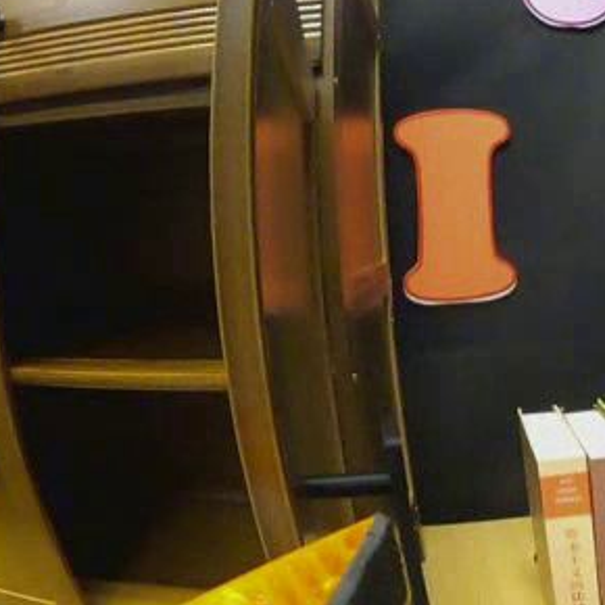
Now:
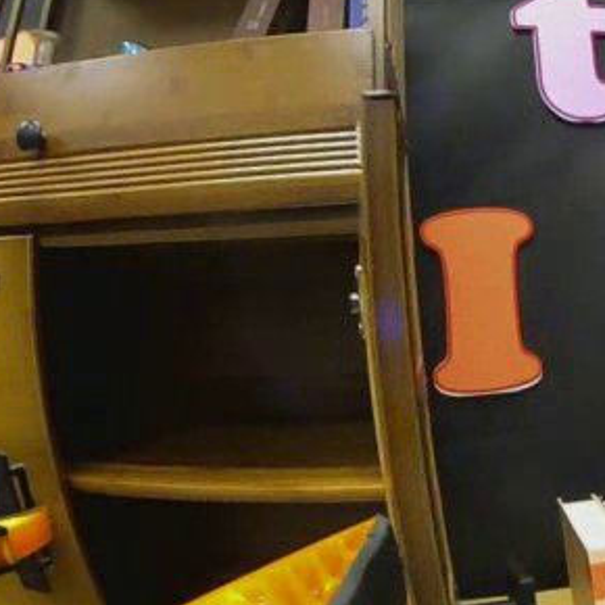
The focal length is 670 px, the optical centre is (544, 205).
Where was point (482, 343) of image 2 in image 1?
[454, 249]
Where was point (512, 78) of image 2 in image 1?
out of view
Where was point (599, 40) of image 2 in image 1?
out of view
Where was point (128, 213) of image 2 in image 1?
[76, 88]
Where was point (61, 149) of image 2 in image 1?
[19, 29]
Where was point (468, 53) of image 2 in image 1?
out of view
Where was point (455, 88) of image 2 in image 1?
out of view
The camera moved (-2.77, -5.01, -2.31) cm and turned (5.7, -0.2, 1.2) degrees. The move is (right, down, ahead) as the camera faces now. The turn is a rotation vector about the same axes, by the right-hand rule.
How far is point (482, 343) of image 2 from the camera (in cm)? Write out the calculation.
In image 1: (454, 249)
Lens distortion: too large to triangulate
Estimated depth ≈ 77.0 cm
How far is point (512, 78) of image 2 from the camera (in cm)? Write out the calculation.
In image 1: out of view, so can't triangulate
Estimated depth ≈ 89.5 cm
